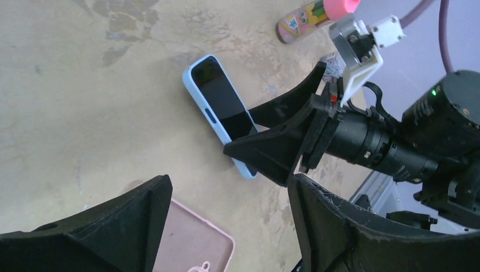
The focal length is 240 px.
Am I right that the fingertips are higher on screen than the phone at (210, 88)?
No
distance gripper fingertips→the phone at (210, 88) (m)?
0.148
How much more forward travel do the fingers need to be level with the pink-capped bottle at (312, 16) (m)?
0.303
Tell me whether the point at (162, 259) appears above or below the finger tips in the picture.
Below
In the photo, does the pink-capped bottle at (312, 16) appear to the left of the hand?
No
